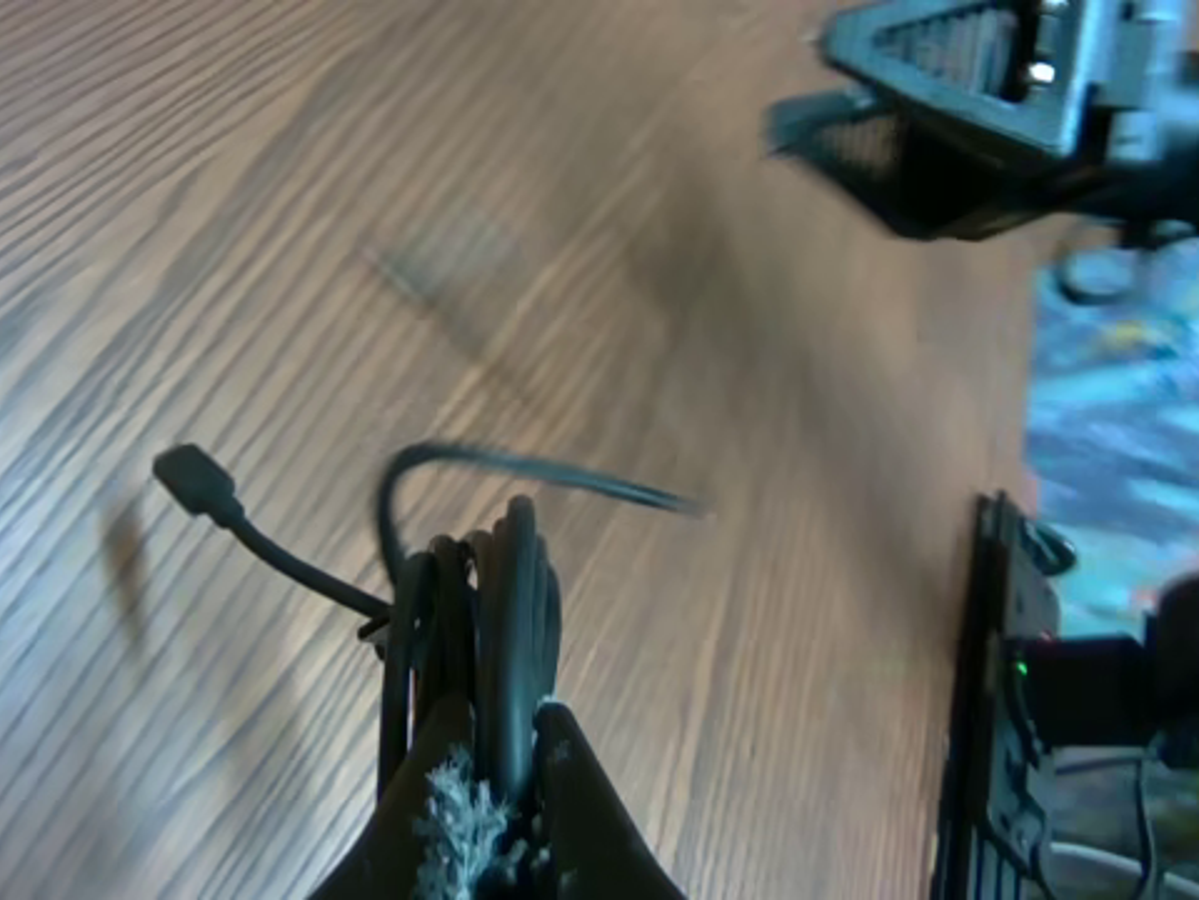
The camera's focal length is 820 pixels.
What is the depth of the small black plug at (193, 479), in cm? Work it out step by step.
Physical size ≈ 2.9 cm
Edges: (164, 450), (233, 518)
Size in the image = √((233 - 164)² + (518 - 450)²) = 97 px
Depth = focal length · physical size / size in the image = 820 · 2.9 / 97 = 24.5 cm
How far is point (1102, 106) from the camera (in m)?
0.25
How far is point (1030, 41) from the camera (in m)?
0.25
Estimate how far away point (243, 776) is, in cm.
23.1
